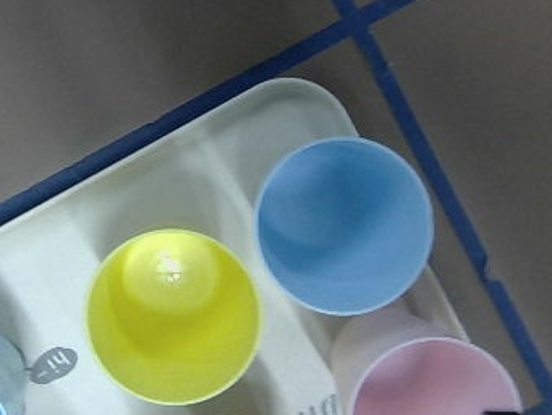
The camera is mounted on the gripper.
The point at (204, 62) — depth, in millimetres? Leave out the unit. 393
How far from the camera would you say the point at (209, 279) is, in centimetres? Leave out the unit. 38.8
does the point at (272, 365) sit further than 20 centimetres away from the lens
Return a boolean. True
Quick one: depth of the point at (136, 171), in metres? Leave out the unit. 0.390
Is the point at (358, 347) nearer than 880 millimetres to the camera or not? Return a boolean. True
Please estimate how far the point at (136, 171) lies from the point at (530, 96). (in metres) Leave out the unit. 0.215
